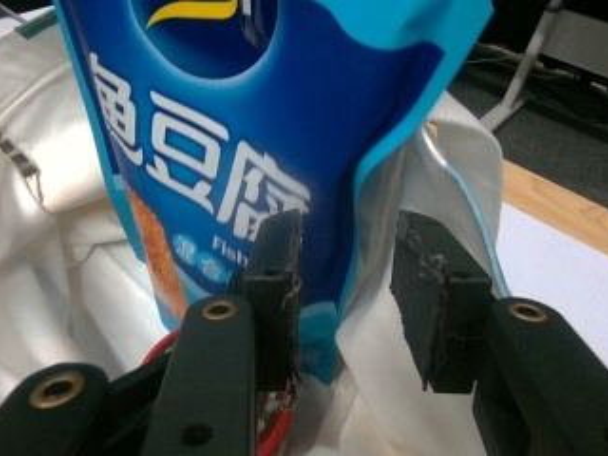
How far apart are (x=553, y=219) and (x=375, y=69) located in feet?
1.143

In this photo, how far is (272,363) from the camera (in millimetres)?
78

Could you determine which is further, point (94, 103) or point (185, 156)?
point (94, 103)

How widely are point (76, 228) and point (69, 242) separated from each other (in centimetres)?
1.1

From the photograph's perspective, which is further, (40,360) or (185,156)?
(40,360)

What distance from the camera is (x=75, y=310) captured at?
0.259m

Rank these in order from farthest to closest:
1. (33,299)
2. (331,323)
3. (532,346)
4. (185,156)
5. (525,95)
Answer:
(525,95), (33,299), (331,323), (185,156), (532,346)

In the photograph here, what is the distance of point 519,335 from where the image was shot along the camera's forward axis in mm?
64

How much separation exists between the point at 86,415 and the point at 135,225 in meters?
0.188

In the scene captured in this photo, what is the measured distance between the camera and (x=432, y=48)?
92 millimetres

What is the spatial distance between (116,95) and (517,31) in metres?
2.050

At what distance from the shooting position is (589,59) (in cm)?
137.4

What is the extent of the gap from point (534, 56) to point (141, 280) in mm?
1614

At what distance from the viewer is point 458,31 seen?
8.8 cm

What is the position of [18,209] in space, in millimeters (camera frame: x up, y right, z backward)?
(10, -158, -227)

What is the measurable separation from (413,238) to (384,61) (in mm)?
42

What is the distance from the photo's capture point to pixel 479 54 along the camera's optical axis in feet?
6.062

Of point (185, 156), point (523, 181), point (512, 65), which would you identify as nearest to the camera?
point (185, 156)

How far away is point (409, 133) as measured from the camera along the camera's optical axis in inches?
4.04

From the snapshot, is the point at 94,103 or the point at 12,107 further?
the point at 12,107

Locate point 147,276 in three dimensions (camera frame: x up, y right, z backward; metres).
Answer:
(-0.033, -0.107, -0.281)

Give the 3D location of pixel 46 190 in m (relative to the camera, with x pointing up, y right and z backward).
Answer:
(0.022, -0.152, -0.243)

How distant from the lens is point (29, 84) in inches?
9.24
